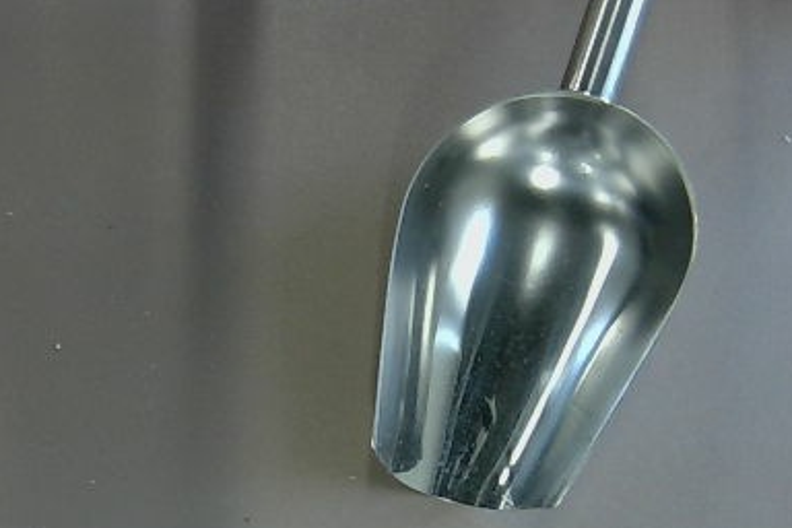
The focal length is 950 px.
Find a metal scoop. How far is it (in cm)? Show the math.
Position in the image: (533, 316)
Opposite edges: (442, 142), (694, 244)
Apparent span = sqrt((694 - 442)^2 + (244 - 142)^2) = 272 px
Actual span ≈ 8.9 cm
Distance from the camera = focal length * actual span / apparent span = 950 * 8.9 / 272 = 31.1 cm
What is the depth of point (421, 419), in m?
0.334
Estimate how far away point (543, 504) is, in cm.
33.4
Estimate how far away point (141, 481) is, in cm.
36.0
